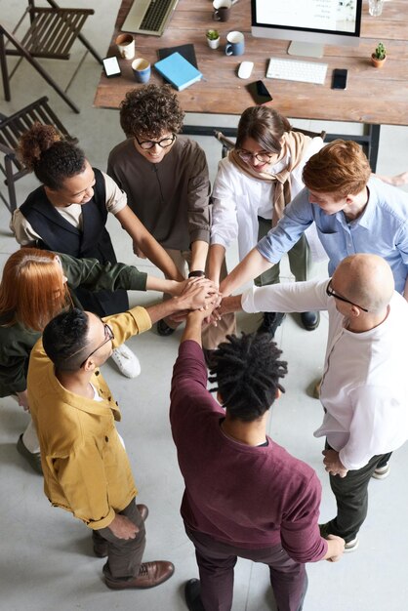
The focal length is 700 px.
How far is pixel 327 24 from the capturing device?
12.2 ft

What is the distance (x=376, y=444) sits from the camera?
2.19 metres

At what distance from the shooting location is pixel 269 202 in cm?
307

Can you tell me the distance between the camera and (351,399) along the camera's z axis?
2.20 m

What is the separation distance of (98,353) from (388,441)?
962 millimetres

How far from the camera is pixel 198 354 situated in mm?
2203

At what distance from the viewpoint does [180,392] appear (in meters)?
2.02

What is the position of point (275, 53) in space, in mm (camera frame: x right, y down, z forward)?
(407, -1432, 3951)

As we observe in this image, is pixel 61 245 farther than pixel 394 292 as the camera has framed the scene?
Yes

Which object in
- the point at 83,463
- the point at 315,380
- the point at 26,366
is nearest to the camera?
the point at 83,463

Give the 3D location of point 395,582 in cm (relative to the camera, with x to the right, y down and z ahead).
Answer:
(79, 113, 286)

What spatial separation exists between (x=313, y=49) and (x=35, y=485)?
2757mm

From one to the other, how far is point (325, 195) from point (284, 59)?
181cm

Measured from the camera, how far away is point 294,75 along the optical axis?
3.84 m

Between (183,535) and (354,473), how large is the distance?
921mm

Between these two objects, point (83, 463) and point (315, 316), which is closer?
point (83, 463)

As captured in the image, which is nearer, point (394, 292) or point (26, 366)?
point (394, 292)

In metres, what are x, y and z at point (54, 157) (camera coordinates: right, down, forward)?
(-0.54, -0.54, 2.53)

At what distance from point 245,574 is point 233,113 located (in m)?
2.31

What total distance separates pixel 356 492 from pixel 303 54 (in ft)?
8.14

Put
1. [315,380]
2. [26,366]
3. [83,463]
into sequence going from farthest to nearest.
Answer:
[315,380] > [26,366] > [83,463]

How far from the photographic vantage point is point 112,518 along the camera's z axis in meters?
2.38

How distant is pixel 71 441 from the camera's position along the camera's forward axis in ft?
6.84
